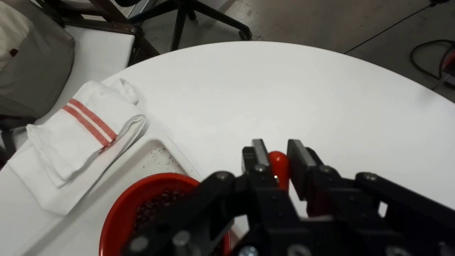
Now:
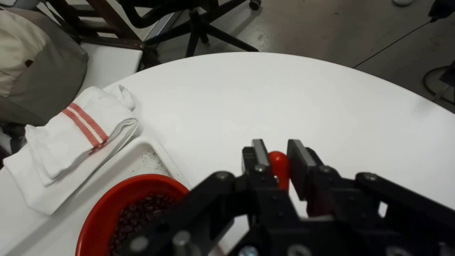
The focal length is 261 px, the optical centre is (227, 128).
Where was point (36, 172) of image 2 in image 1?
[45, 173]
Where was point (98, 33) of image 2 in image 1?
[82, 15]
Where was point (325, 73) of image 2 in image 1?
[330, 64]
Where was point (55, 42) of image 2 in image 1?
[39, 28]
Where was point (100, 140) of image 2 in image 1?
[109, 139]
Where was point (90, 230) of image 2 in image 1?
[111, 230]
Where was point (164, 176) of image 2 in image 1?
[178, 174]
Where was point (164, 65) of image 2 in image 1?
[162, 56]
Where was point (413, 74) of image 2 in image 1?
[402, 50]
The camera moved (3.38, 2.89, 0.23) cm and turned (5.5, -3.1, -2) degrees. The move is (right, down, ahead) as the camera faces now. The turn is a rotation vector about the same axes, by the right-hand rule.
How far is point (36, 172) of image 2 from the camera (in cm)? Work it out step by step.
Same point in image 1: (45, 173)
Lens distortion: small
Corrected for the turn = (45, 173) rotated by (-5.5, 3.1, 2) degrees = (60, 191)
Parallax in x = 60 - 36 = 24 px
Pixels from centre = 60 - 227 = -167 px
Depth = (focal length * move right - pixels from centre * move ahead) / parallax = (261 * 3.38 - (-167) * 0.23) / 24 = (882.18 - (-38.41)) / 24 = 920.59 / 24 = 38.4 cm
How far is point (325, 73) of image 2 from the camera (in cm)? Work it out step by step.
Same point in image 1: (330, 64)
Lens distortion: small
Corrected for the turn = (330, 64) rotated by (-5.5, 3.1, 2) degrees = (346, 93)
Parallax in x = 346 - 325 = 21 px
Pixels from centre = 346 - 227 = 119 px
Depth = (focal length * move right - pixels from centre * move ahead) / parallax = (261 * 3.38 - 119 * 0.23) / 21 = (882.18 - 27.37) / 21 = 854.81 / 21 = 40.7 cm
